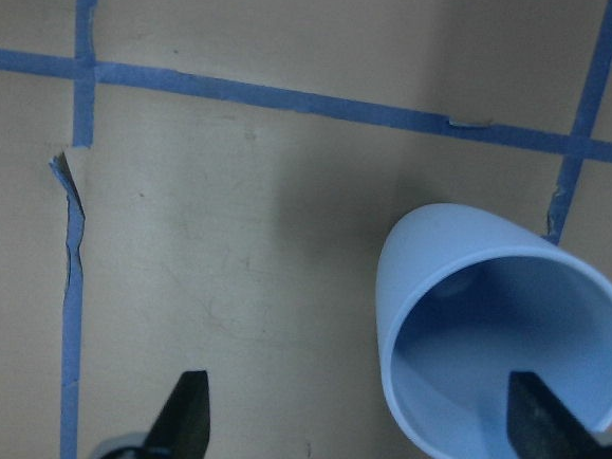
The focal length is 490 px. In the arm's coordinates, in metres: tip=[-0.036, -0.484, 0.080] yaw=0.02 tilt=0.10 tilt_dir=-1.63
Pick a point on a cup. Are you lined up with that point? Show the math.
Cup: pixel (481, 300)
Spot straight below the gripper: (342, 276)
Error right in the image ≈ 0.068 m
Error up in the image ≈ -0.008 m
Image right, in the arm's axes = (cos(yaw), sin(yaw)) = (cos(0.02), sin(0.02)) = (1.000, 0.020)
Image up, in the arm's axes = (-sin(yaw), cos(yaw)) = (-0.020, 1.000)
Move = error right × image right + error up × image up = 0.068 × (1.000, 0.020) + (-0.008) × (-0.020, 1.000) = (0.068, -0.007) m
Target = tip + move = (-0.036, -0.484) + (0.068, -0.007) = (0.032, -0.491) m
Length of the move = √(0.068² + (-0.007)²) = 0.068 m
Lined up (within 0.02 m)? 0.068 ≥ 0.02, so no
